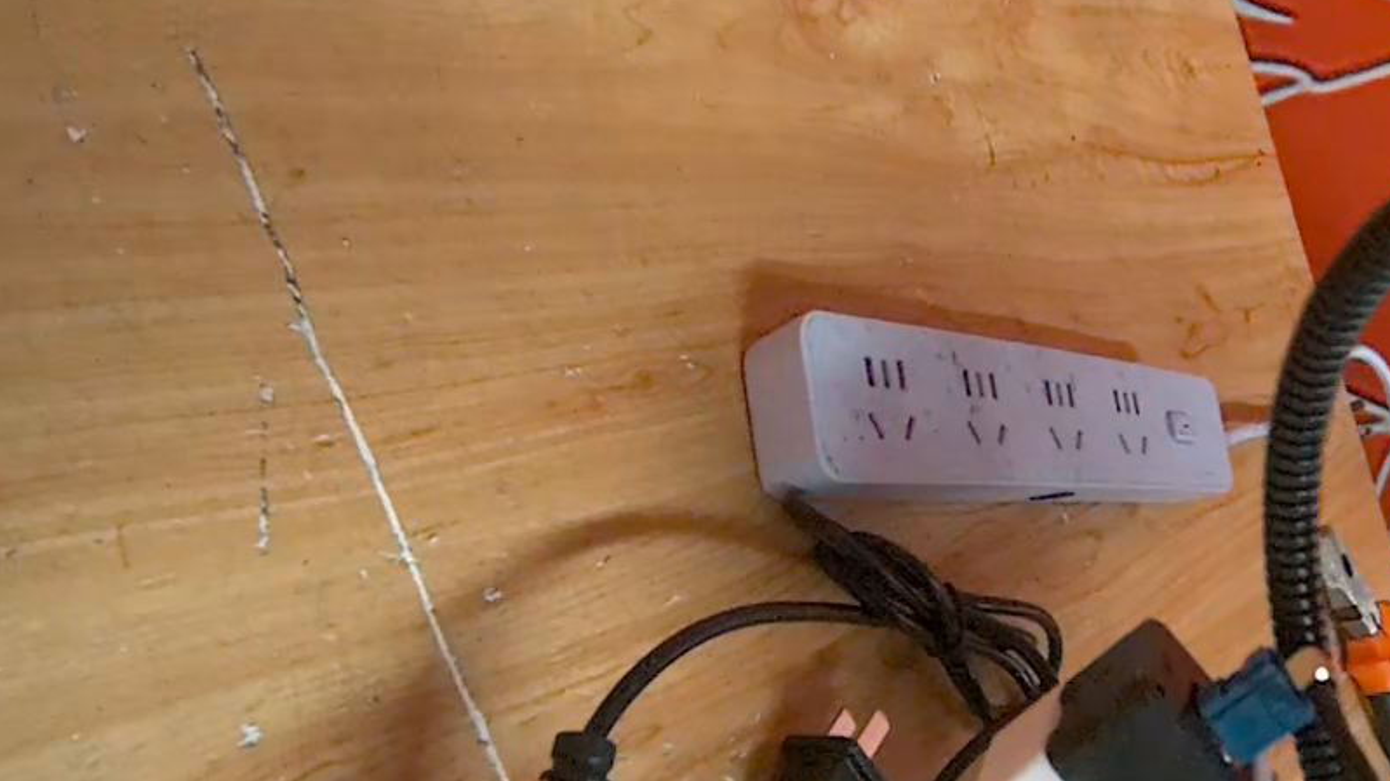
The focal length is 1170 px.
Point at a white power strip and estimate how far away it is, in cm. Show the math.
Position in the image: (882, 406)
Edges: (985, 499), (993, 339)
Apparent size = √((993 − 985)² + (499 − 339)²) = 160 px
Actual size ≈ 4.8 cm
Distance = focal length × actual size / apparent size = 1170 × 4.8 / 160 = 35.1 cm
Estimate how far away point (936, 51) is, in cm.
42.7
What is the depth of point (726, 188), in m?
0.33
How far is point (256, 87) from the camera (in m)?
0.24
